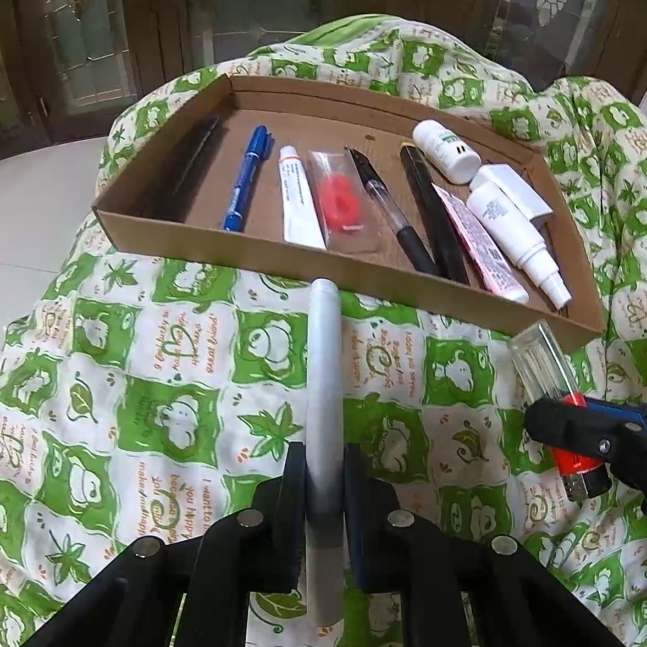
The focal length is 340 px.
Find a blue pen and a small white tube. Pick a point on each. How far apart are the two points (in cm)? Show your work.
Blue pen: pixel (257, 147), depth: about 20.3 cm
Small white tube: pixel (324, 427), depth: about 10.8 cm
Difference across the image: about 18.2 cm
Depth difference = 20.3 - 10.8 = 9.5 cm
Straight-line distance = sqrt(difference across the image^2 + depth difference^2) = sqrt(18.2^2 + 9.5^2) = 20.5 cm
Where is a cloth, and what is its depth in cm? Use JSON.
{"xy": [138, 405], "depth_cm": 13.0}
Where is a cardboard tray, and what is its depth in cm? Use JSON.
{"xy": [309, 115], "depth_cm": 24.9}
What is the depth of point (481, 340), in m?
0.176
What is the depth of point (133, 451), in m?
0.120
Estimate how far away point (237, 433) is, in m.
0.137
